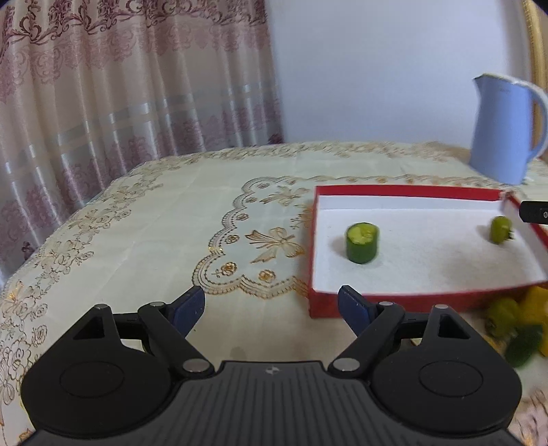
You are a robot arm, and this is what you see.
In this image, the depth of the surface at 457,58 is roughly 69.5 cm.
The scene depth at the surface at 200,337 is 19.6 cm.
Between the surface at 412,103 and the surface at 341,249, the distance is 105.8 cm.
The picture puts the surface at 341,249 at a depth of 26.8 cm.
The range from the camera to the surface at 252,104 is 117.7 cm.
